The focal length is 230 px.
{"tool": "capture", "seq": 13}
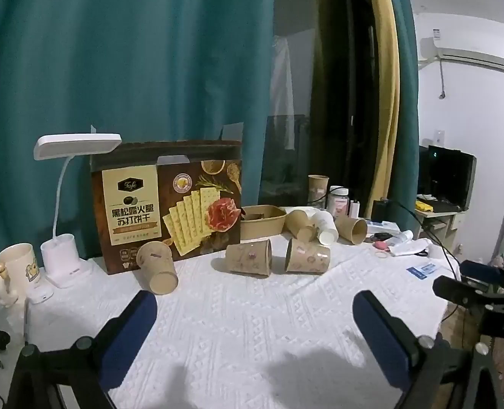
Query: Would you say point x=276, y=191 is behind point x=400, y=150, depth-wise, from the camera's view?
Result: Yep
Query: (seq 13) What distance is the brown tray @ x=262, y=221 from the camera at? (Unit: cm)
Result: ~63.1 centimeters
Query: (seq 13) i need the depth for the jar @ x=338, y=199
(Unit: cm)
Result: ~76.7 centimeters
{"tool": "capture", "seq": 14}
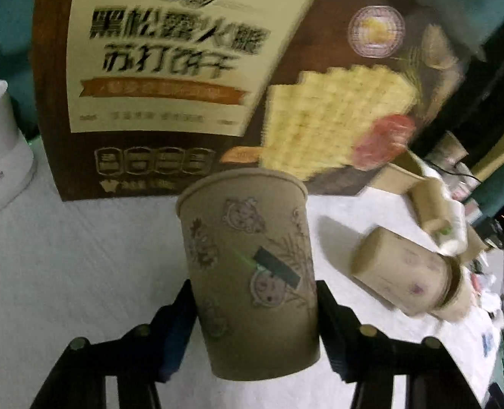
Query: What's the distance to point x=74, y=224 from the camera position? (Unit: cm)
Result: ~13.2 centimeters
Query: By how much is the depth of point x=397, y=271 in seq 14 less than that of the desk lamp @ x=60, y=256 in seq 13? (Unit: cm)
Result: 19.1 centimeters
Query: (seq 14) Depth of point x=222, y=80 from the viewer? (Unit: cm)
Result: ~11.4 centimeters
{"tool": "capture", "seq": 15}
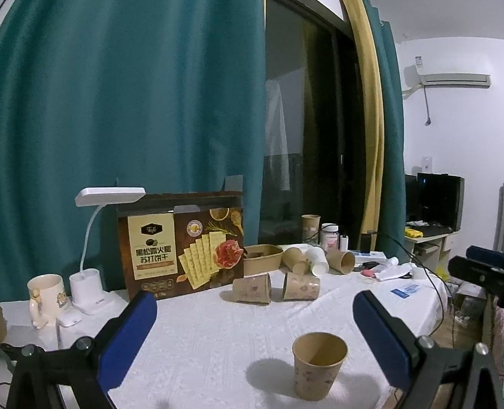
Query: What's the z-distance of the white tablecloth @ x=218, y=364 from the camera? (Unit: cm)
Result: ~31.4 centimeters
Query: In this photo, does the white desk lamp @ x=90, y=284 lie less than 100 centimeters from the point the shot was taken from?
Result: Yep
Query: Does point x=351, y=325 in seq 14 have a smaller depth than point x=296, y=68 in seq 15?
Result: Yep
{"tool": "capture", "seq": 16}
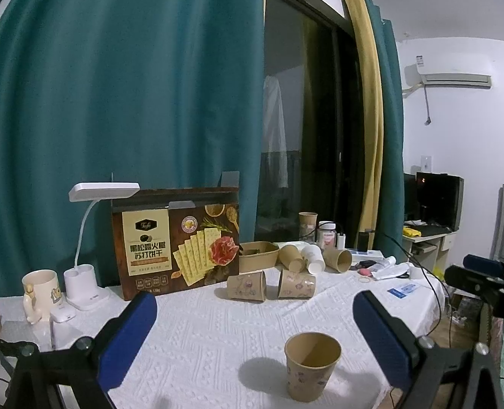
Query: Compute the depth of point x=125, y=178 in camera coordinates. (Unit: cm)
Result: ~55.4 centimeters
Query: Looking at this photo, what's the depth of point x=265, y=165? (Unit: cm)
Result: ~169.7 centimeters
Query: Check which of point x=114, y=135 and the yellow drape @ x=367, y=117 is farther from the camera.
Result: The yellow drape @ x=367, y=117
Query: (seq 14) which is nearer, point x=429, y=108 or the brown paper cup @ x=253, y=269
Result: The brown paper cup @ x=253, y=269
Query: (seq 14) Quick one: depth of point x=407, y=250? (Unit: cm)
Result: ~17.3 centimeters
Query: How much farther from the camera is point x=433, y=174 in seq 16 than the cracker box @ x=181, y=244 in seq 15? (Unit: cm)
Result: 102.8 centimeters
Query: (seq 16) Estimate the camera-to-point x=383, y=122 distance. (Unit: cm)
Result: ~114.4 centimeters
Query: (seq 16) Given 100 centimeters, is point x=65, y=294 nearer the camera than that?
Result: Yep
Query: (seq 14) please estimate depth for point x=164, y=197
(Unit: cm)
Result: ~17.8 centimeters
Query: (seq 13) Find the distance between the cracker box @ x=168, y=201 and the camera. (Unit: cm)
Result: ~45.7 centimeters
